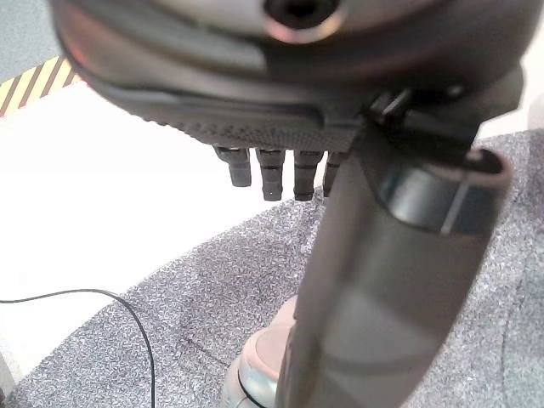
Between pixel (227, 121) and pixel (248, 322), the nearer to the camera turns out to be pixel (227, 121).
The camera depth at pixel (304, 231) is 49 centimeters.
The estimated depth of pixel (251, 319) from the camera is 49 centimeters.
The vector from pixel (227, 121) to pixel (87, 19) has a length of 3 centimeters.
Pixel (87, 19) lies at roughly 4 centimeters from the camera.
